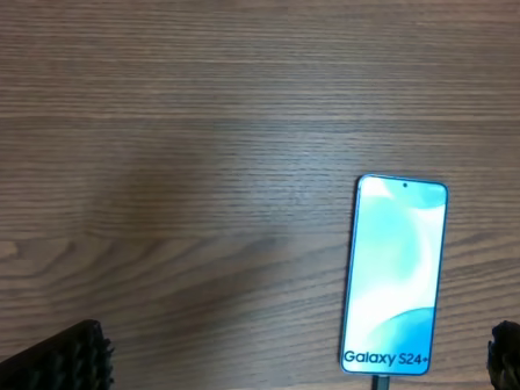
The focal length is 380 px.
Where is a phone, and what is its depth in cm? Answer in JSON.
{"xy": [399, 203], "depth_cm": 29.7}
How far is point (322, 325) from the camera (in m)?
0.301
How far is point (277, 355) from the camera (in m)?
0.297
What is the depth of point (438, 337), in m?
0.315
